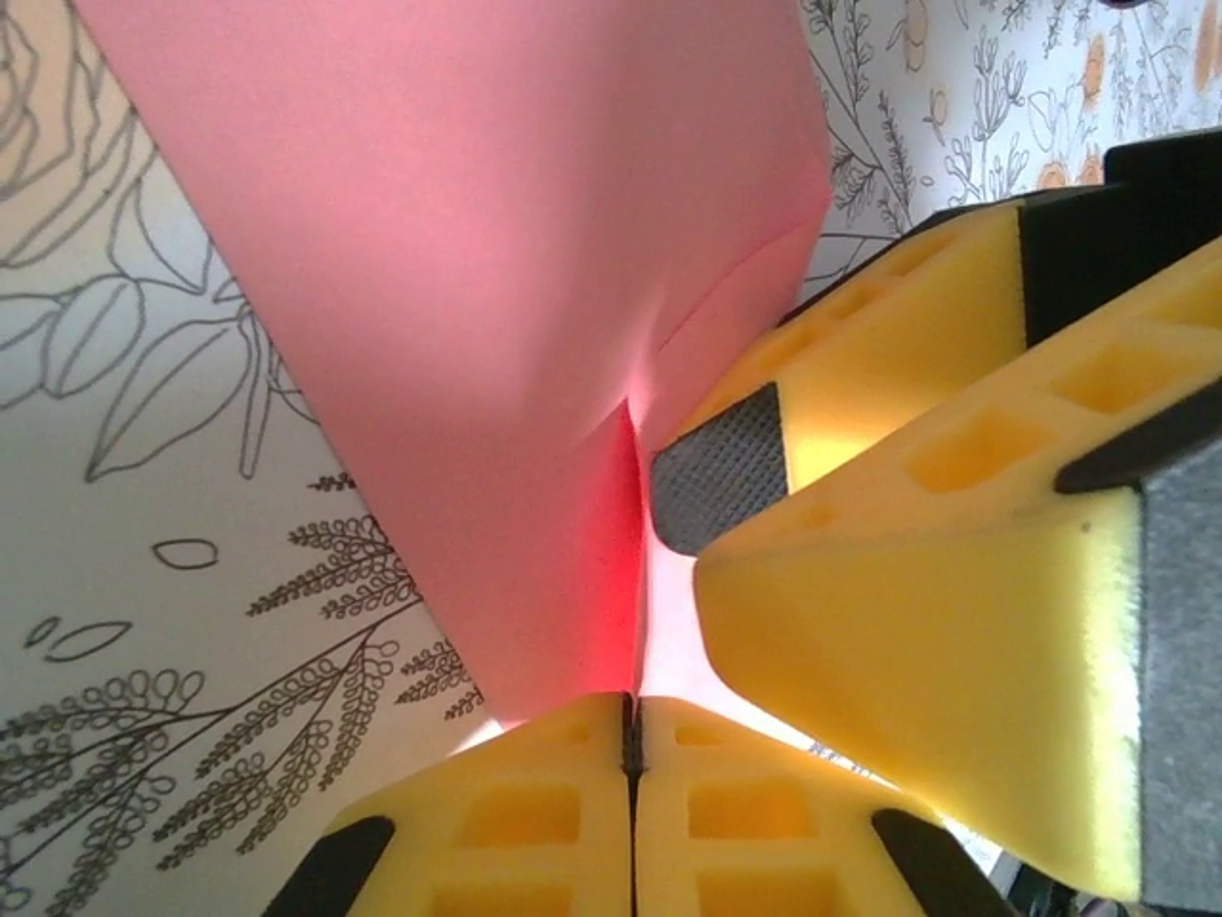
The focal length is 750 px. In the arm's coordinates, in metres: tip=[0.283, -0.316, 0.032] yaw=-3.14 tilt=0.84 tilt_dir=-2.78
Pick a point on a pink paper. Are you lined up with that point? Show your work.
Pink paper: pixel (485, 214)
Going straight down, the gripper lands at: (548, 689)
Gap right in the picture ≈ -0.008 m
Gap up in the picture ≈ 0.063 m
Picture right, in the arm's axes = (cos(yaw), sin(yaw)) = (cos(-3.14), sin(-3.14)) = (-1.000, -0.002)
Picture up, in the arm's axes = (-sin(yaw), cos(yaw)) = (0.002, -1.000)
Move = gap right × picture right + gap up × picture up = -0.008 × (-1.000, -0.002) + 0.063 × (0.002, -1.000) = (0.008, -0.063) m
Target = tip + move = (0.283, -0.316) + (0.008, -0.063) = (0.291, -0.379) m
Distance to move = √(0.008² + (-0.063)²) = 0.064 m
Lined up (within 0.02 m)? 0.064 ≥ 0.02, so no
